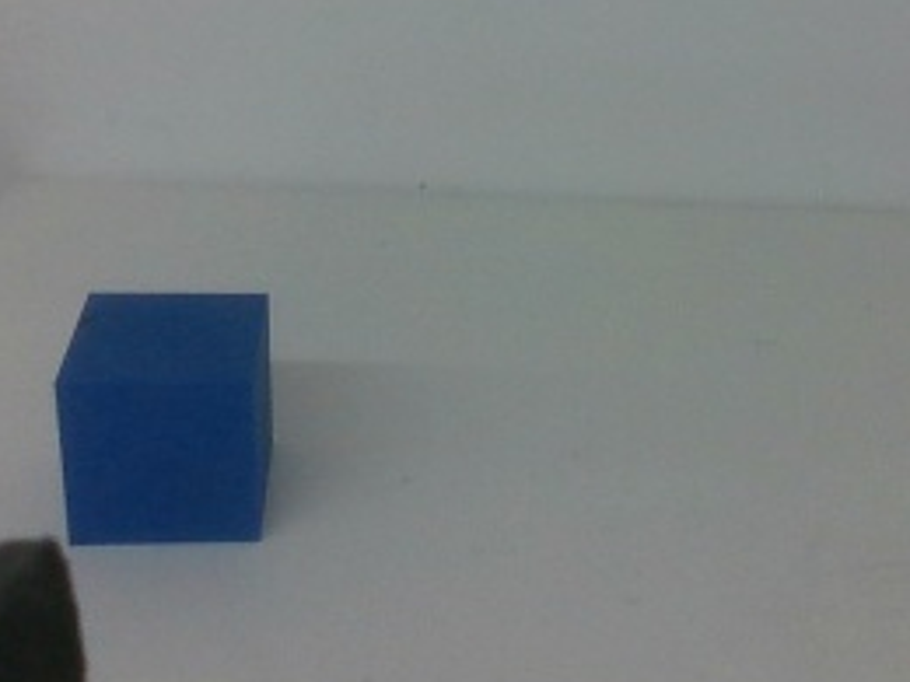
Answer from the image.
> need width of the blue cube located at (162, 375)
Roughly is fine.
2 in
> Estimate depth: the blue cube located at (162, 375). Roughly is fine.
16 in
